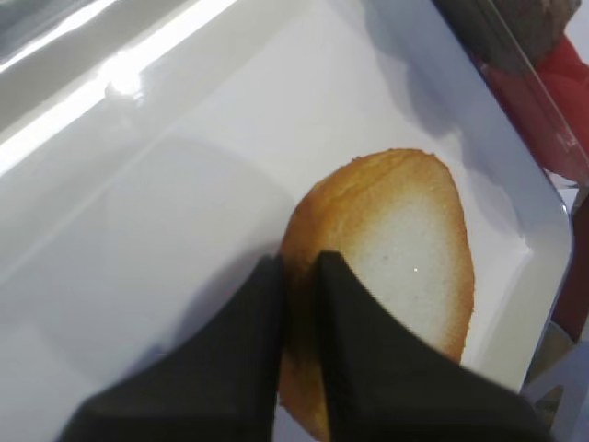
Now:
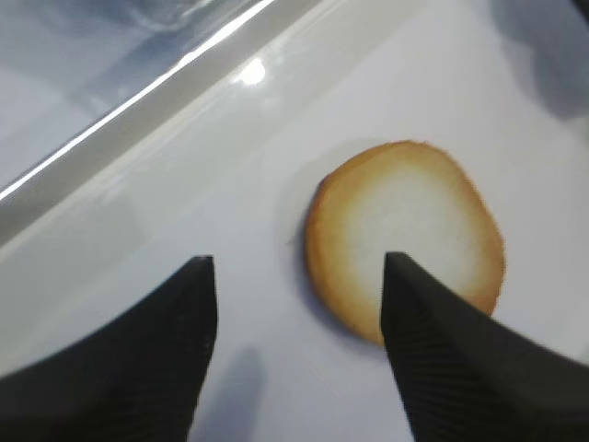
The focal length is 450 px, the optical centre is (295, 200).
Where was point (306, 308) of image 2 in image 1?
hidden
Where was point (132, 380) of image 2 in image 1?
on the gripper
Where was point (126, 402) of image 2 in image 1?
on the gripper
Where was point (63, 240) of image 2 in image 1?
out of view
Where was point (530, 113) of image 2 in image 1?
[403, 133]
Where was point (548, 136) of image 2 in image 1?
hidden
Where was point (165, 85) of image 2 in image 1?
out of view
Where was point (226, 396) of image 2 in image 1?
out of view
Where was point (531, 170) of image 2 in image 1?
hidden
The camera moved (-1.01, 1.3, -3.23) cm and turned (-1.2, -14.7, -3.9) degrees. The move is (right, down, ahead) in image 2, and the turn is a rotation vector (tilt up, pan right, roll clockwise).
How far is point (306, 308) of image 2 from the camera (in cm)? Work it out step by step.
Same point in image 1: hidden, so can't triangulate
Estimated depth ≈ 20.1 cm
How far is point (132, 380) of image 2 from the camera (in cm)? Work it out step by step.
Same point in image 1: it moves with the camera, so can't triangulate
Estimated depth ≈ 6.4 cm
